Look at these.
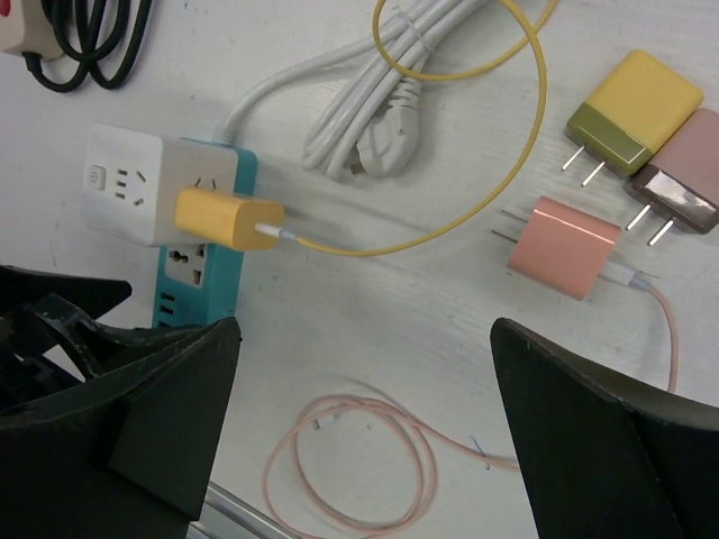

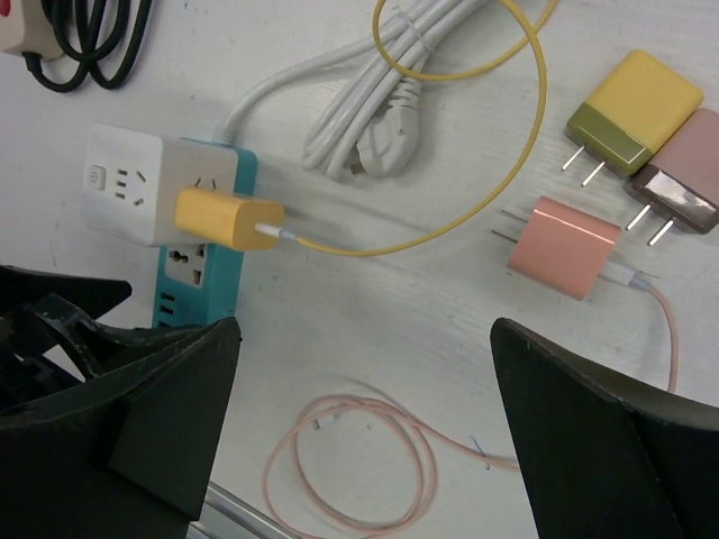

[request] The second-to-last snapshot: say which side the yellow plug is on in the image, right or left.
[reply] left
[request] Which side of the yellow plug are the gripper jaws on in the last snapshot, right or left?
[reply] right
